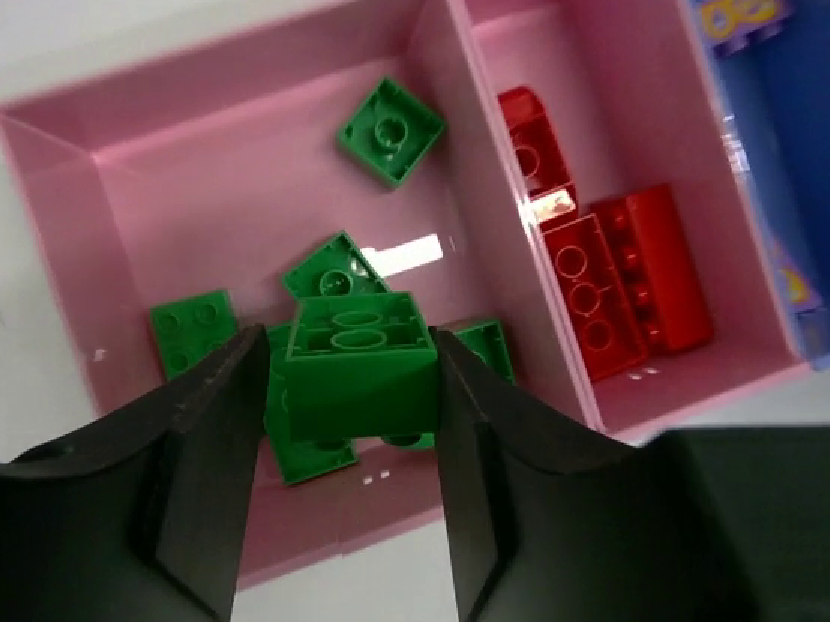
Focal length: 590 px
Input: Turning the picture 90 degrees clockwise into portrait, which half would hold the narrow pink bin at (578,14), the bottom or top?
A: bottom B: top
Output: A
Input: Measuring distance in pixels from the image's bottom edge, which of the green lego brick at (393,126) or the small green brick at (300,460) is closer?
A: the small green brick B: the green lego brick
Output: A
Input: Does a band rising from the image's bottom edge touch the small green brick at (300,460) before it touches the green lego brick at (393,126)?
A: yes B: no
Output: A
